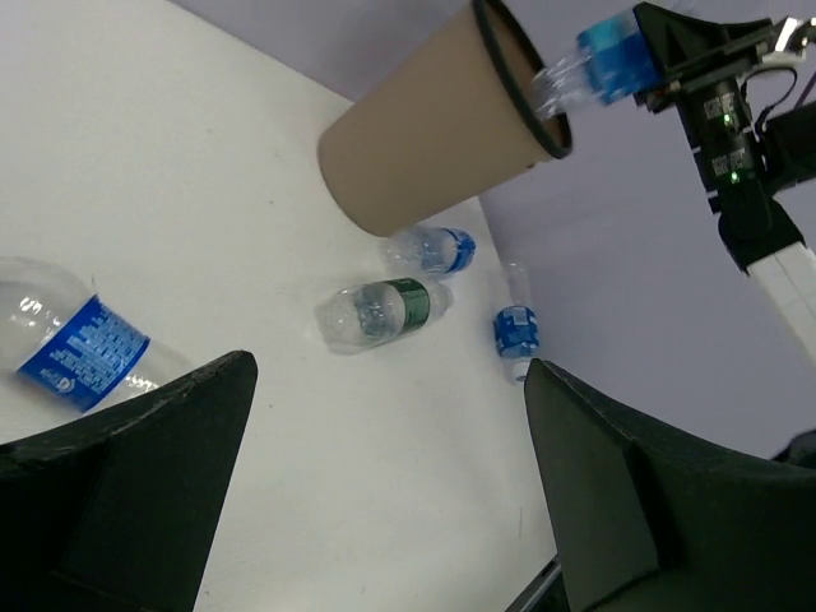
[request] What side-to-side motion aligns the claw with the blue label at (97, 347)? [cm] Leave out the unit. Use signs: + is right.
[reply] -16.3
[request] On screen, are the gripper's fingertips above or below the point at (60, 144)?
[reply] Below.
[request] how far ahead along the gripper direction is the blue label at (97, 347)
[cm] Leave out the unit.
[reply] 7.2
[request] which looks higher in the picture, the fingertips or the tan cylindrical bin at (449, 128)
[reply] The tan cylindrical bin at (449, 128).
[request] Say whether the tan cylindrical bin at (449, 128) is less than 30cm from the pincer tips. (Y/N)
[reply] N.
